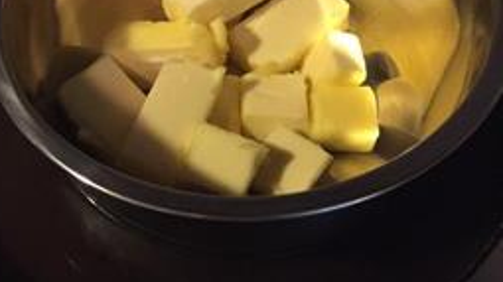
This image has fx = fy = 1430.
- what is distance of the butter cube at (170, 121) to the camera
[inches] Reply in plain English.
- Close to 19.4 inches.
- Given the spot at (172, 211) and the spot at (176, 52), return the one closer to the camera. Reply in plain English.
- Should be the spot at (172, 211).
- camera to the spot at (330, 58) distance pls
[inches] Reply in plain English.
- It's roughly 20.3 inches from the lens.
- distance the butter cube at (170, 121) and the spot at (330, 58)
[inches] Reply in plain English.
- Approximately 2.6 inches.
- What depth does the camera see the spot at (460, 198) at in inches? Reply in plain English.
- Roughly 18.5 inches from the viewpoint.
